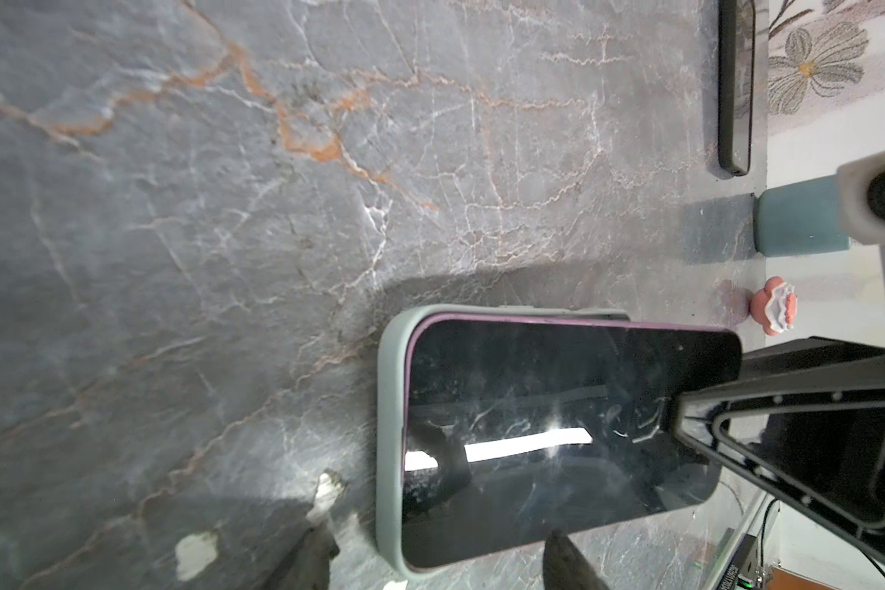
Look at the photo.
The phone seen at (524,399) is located two inches from the end effector's fingertips.
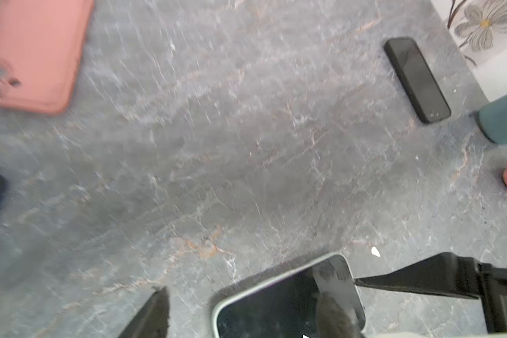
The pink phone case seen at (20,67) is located eleven inches from the end effector's fingertips.
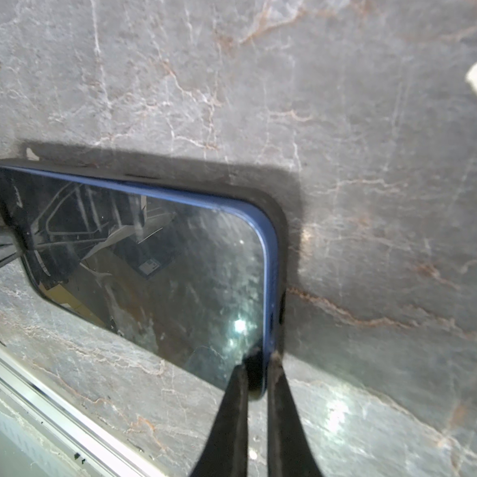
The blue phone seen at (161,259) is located two inches from the end effector's fingertips.
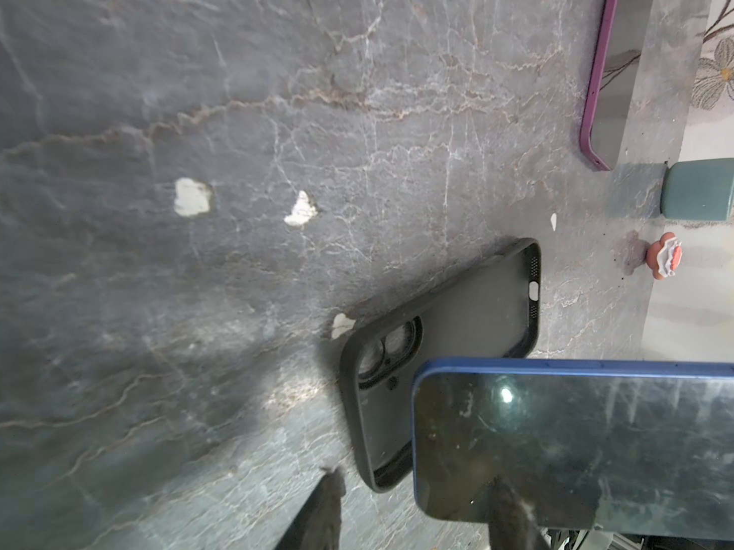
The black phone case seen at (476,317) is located four inches from the end effector's fingertips.
